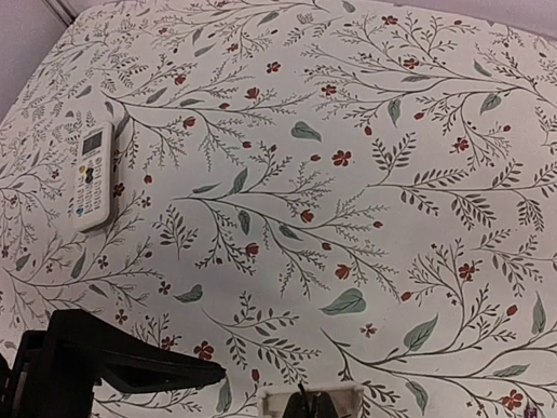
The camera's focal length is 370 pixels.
Query: When you look at this photo, can you tell me which of the two, pixel column 130, row 108 or pixel column 162, row 234, is positioned farther away from the camera that took it?
A. pixel column 162, row 234
B. pixel column 130, row 108
Result: B
Query: how about pixel column 241, row 287, is it farther than 70 centimeters from the camera
A. No
B. Yes
Result: A
Query: In terms of distance from the camera, does pixel column 191, row 120 exceed pixel column 152, row 5?
A. No
B. Yes
Result: A
Query: Tell me if pixel column 333, row 68 is beyond 80 centimeters from the camera.
A. No
B. Yes
Result: A
Query: Estimate the distance between the camera and pixel column 386, row 395.
A. 23 centimeters
B. 12 centimeters
Result: A
